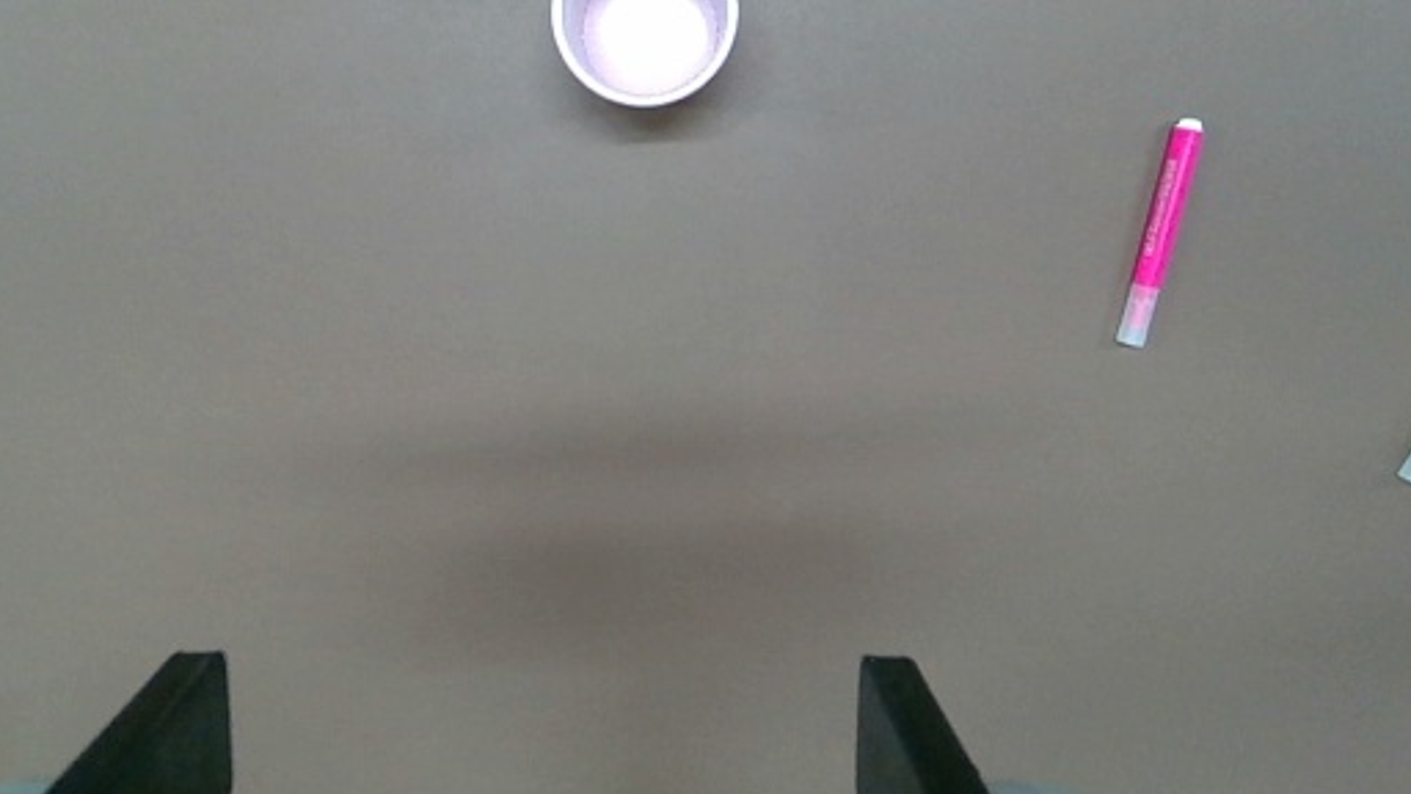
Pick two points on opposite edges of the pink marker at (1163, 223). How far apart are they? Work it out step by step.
Real size ≈ 13.1 cm
Opposite edges: (1132, 346), (1191, 119)
Size in the image = √((1191 − 1132)² + (346 − 119)²) = 235 px
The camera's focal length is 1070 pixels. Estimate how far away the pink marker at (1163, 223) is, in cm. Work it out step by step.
Depth = focal length × real size ÷ size in the image = 1070 × 13.1 ÷ 235 = 59.6 cm
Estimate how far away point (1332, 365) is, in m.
0.613
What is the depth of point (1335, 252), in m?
0.603
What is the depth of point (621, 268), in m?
0.623
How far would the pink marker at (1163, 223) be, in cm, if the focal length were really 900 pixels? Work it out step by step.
Depth = focal length × real size ÷ size in the image = 900 × 13.1 ÷ 235 = 50.2 cm
